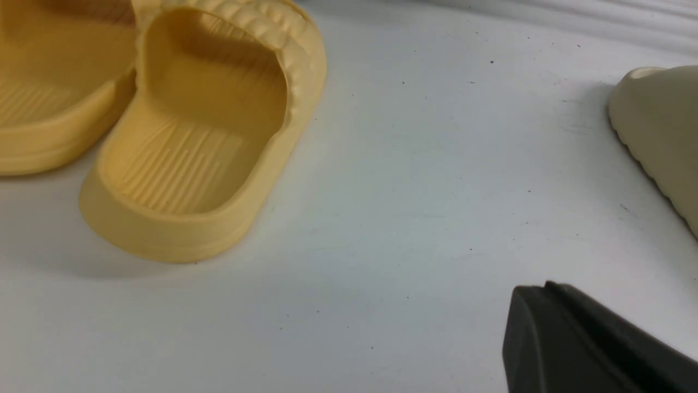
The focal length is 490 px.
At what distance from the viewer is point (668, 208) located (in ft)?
1.095

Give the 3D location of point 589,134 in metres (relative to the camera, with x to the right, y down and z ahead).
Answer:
(0.184, -0.053, 0.383)

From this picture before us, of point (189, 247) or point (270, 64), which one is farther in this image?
point (270, 64)

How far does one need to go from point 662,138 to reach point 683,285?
0.368 ft

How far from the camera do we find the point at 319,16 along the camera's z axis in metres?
0.442

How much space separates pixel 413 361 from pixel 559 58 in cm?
36.1

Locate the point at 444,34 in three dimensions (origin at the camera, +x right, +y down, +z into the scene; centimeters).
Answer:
(8.7, -15.6, 46.0)

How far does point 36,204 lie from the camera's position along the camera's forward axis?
24.7cm

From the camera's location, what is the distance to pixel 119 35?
0.342 meters

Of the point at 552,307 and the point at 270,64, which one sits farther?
the point at 270,64

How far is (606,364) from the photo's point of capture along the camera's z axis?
0.285 ft

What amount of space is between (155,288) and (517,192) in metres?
0.222

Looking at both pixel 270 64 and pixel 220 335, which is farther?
pixel 270 64

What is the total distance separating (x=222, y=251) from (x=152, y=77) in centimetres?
12.5

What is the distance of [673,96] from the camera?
0.349 m

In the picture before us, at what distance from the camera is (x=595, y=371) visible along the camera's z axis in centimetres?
8.5

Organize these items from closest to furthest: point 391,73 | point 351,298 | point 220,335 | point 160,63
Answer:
point 220,335 < point 351,298 < point 160,63 < point 391,73

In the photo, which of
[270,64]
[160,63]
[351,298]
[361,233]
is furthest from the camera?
[270,64]

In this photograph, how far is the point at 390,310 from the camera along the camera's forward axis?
23.9 centimetres

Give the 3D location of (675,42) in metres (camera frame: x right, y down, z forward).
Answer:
(0.355, -0.175, 0.541)

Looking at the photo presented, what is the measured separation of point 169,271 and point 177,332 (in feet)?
0.109

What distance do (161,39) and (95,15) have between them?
9.5 centimetres

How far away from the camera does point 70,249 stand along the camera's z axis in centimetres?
23.3
